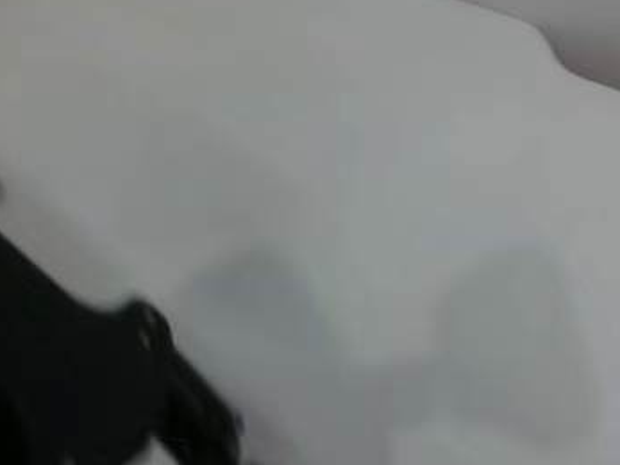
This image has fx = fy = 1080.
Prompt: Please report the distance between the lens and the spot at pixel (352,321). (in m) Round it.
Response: Around 0.43 meters.

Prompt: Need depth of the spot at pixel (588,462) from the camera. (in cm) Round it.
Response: Around 35 centimeters.

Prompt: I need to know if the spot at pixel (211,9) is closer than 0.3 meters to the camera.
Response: No.

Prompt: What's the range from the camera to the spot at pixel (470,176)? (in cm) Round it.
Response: Around 47 centimeters.

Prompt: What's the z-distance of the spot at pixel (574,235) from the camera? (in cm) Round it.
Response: Around 43 centimeters.

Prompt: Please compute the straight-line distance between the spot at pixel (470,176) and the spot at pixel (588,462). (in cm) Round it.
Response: Around 16 centimeters.

